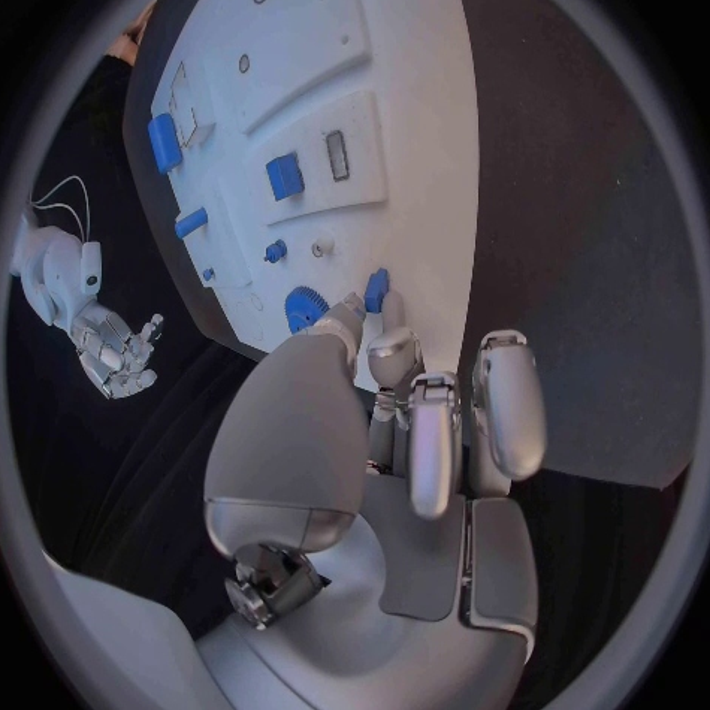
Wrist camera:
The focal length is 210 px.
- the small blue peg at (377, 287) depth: 13.5 cm.
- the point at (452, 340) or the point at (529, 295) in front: The point at (529, 295).
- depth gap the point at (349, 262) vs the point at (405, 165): 6.1 cm.
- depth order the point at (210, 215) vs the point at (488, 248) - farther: The point at (210, 215).
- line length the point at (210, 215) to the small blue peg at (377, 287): 21.2 cm.
